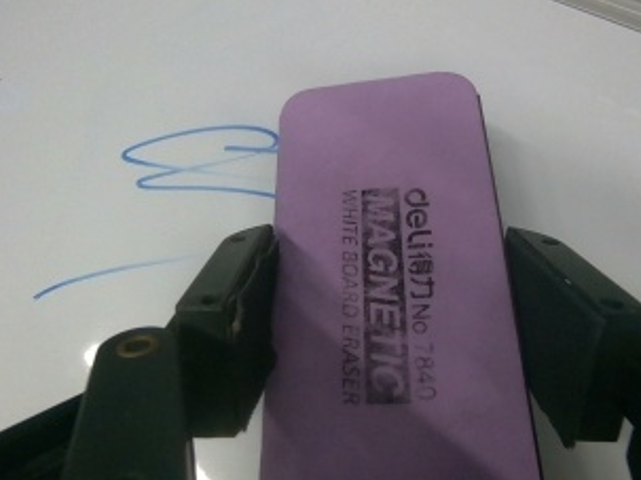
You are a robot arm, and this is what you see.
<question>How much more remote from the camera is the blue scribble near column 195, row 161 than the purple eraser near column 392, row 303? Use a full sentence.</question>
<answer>From the viewpoint, the blue scribble near column 195, row 161 is farther than the purple eraser near column 392, row 303 by approximately 7.4 cm.</answer>
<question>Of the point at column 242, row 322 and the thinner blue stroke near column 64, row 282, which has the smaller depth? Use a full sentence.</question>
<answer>Comparing how far the point at column 242, row 322 and the thinner blue stroke near column 64, row 282 are from the camera, the nearer is the point at column 242, row 322.</answer>
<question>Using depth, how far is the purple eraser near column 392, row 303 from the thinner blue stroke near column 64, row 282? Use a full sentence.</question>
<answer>As the crow flies, the purple eraser near column 392, row 303 to the thinner blue stroke near column 64, row 282 is 11.5 cm.</answer>
